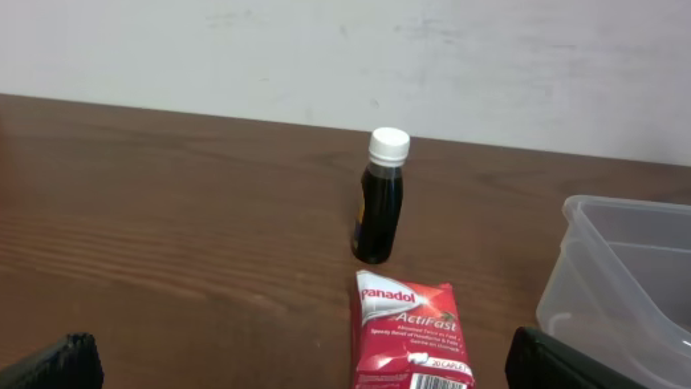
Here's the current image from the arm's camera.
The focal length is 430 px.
Query: Is the part of the container at (628,300) lost if only the right half of the frame is kept?
[A] no
[B] yes
Result: [A] no
Query: Would the container at (628,300) sit on the left once the photo is rotated through 180 degrees?
[A] no
[B] yes
Result: [B] yes
Query: With y measured downward from the top of the image, whose center has the lower y number, the bottle at (377,219) or the white cap at (389,140)?
[A] the white cap
[B] the bottle
Result: [A] the white cap
